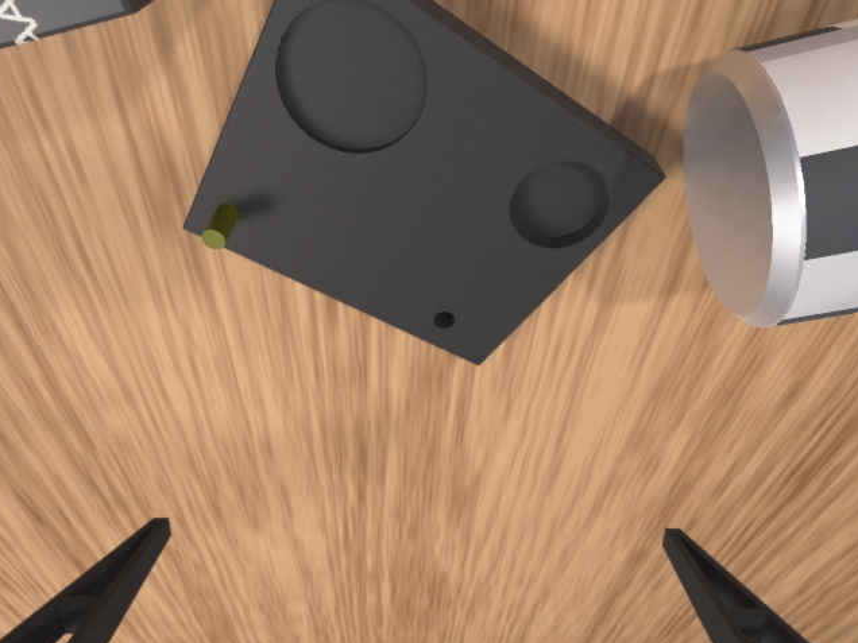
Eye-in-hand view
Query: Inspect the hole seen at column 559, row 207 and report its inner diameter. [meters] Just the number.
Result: 0.032
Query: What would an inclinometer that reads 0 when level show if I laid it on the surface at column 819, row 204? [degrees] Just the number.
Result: 28
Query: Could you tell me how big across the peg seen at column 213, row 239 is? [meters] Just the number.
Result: 0.007
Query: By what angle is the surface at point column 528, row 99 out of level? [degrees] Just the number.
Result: 0
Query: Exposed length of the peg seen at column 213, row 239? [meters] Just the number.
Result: 0.016
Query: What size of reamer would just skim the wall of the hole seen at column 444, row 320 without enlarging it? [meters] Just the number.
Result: 0.008
